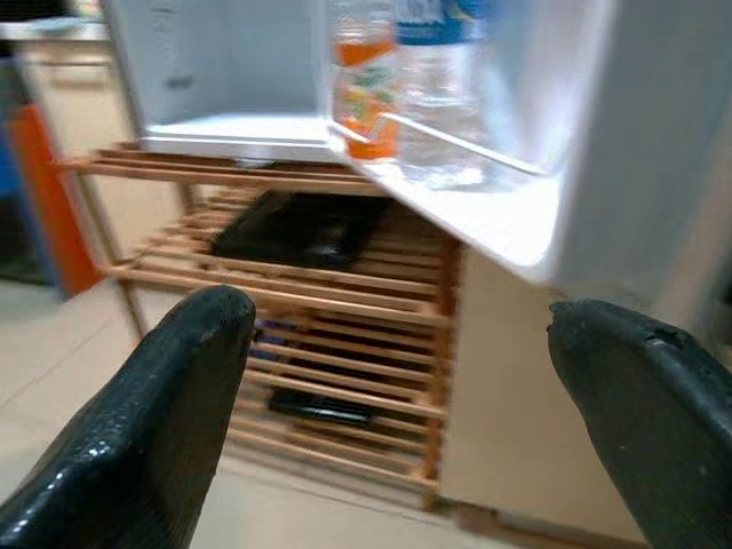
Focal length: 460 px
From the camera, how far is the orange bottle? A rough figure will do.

Approx. 36 cm.

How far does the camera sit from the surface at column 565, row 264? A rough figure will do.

Approx. 22 cm.

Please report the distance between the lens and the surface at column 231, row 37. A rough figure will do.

Approx. 78 cm.

